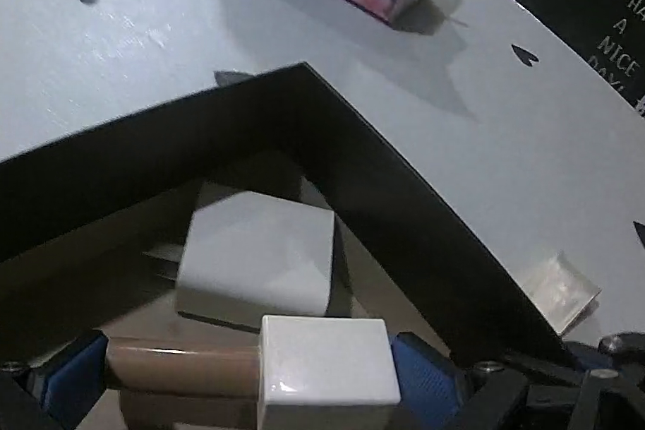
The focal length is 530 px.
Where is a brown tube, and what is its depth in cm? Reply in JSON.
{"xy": [181, 368], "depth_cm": 13.0}
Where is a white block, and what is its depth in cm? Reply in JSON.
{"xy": [259, 260], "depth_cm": 17.3}
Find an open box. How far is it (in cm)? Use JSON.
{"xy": [83, 188], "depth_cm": 15.9}
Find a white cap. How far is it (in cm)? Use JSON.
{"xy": [325, 372], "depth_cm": 12.7}
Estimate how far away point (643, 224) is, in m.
0.284
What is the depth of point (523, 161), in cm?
28.6
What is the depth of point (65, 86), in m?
0.243
